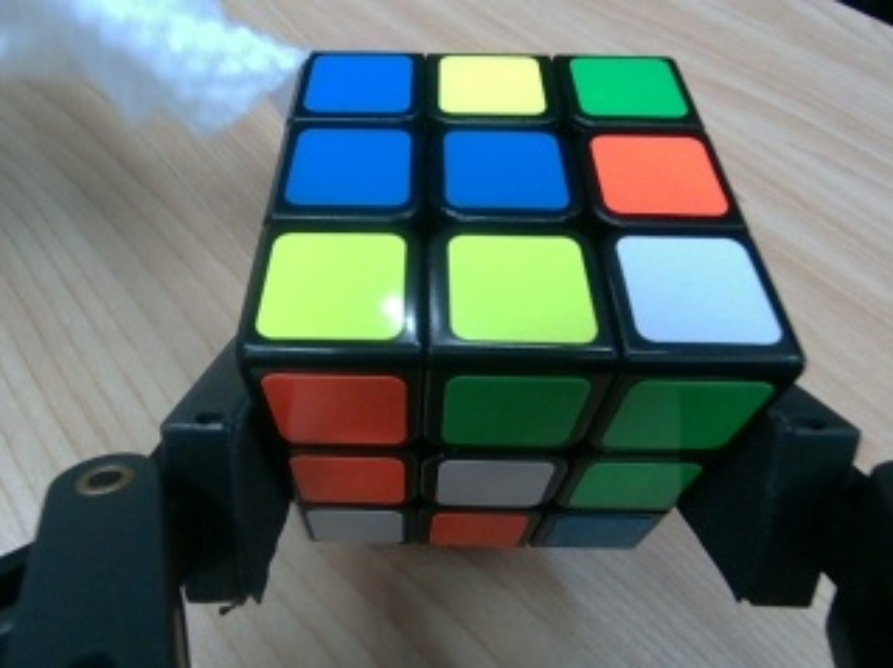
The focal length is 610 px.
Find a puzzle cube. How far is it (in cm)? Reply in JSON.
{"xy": [495, 282], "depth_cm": 5.7}
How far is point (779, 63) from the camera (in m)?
0.27
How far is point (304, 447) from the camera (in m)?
0.07
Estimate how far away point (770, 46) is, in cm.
28.0
